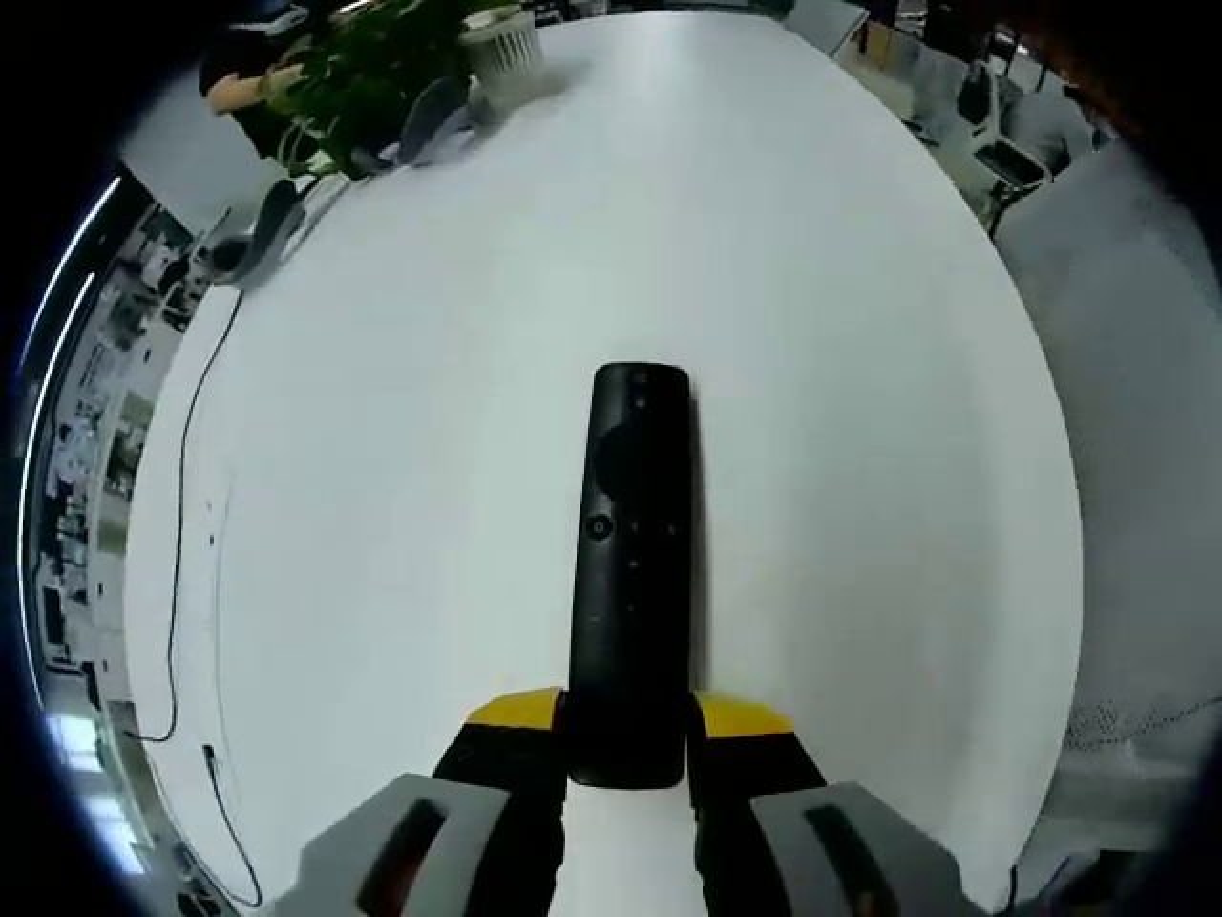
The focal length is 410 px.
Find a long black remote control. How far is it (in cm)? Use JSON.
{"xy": [625, 702], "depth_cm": 10.5}
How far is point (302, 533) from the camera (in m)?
0.18
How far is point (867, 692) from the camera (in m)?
0.12
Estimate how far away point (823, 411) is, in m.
0.15
